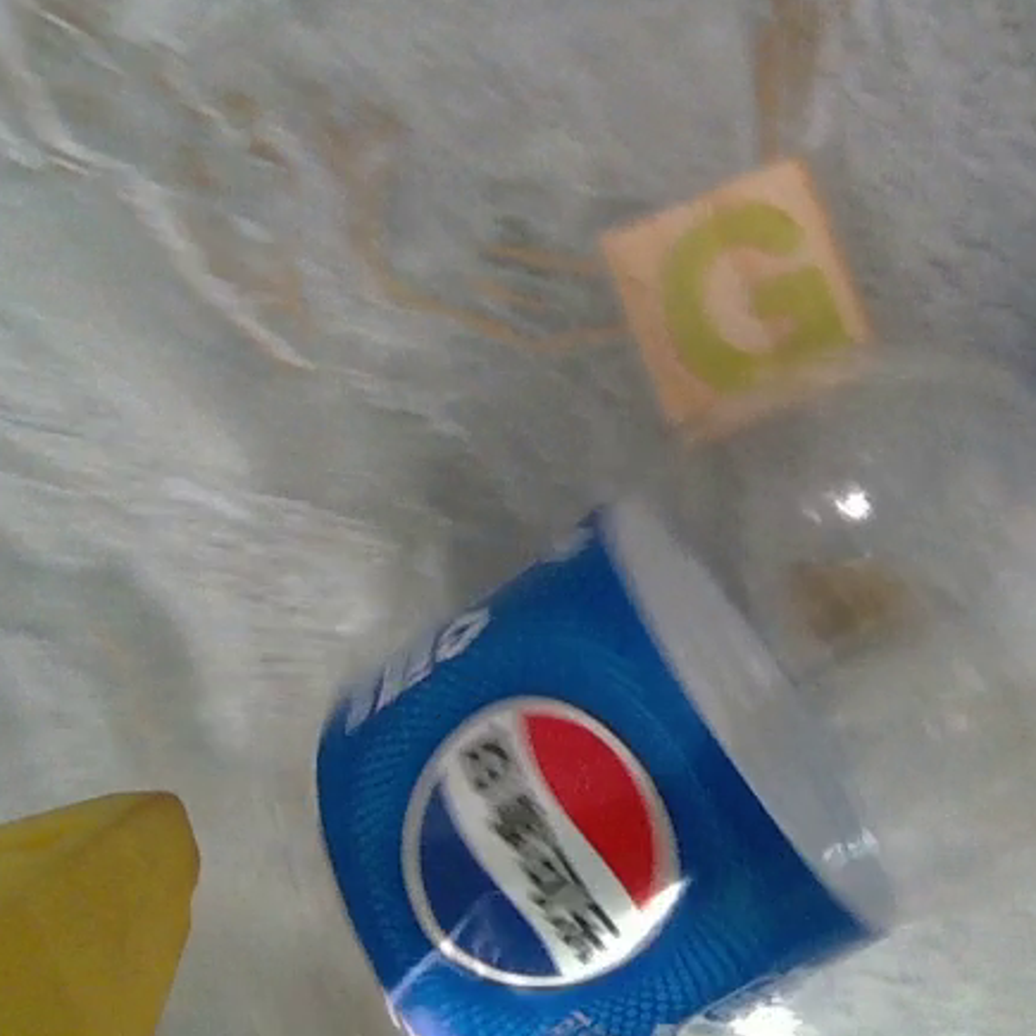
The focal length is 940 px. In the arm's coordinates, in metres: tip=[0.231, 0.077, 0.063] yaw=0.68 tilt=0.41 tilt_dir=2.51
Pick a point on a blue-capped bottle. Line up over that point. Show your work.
Blue-capped bottle: at (856, 663)
Going straight down, the gripper lands at: (659, 830)
Offset right in the image ≈ 0.025 m
Offset up in the image ≈ 0.007 m
Image right, in the arm's axes = (cos(yaw), sin(yaw)) = (cos(0.68), sin(0.68)) = (0.778, 0.629)
Image up, in the arm's axes = (-sin(yaw), cos(yaw)) = (-0.629, 0.778)
Move = offset right * image right + offset up * image up = 0.025 * (0.778, 0.629) + 0.007 * (-0.629, 0.778) = (0.015, 0.021) m
Goal = tip + move = (0.231, 0.077) + (0.015, 0.021) = (0.246, 0.098) m
Length of the move = sqrt(0.015^2 + 0.021^2) = 0.026 m
Lined up to begin with (within 0.02 m)? 0.026 >= 0.02, so no
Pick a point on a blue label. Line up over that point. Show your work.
Blue label: at (565, 872)
Going straight down, the gripper lands at: (659, 830)
Offset right in the image ≈ -0.009 m
Offset up in the image ≈ -0.004 m
Image right, in the arm's axes = (cos(yaw), sin(yaw)) = (cos(0.68), sin(0.68)) = (0.778, 0.629)
Image up, in the arm's axes = (-sin(yaw), cos(yaw)) = (-0.629, 0.778)
Move = offset right * image right + offset up * image up = -0.009 * (0.778, 0.629) + (-0.004) * (-0.629, 0.778) = (-0.004, -0.009) m
Goal = tip + move = (0.231, 0.077) + (-0.004, -0.009) = (0.227, 0.068) m
Length of the move = sqrt((-0.004)^2 + (-0.009)^2) = 0.010 m
Lined up to begin with (within 0.02 m)? 0.010 < 0.02, so yes
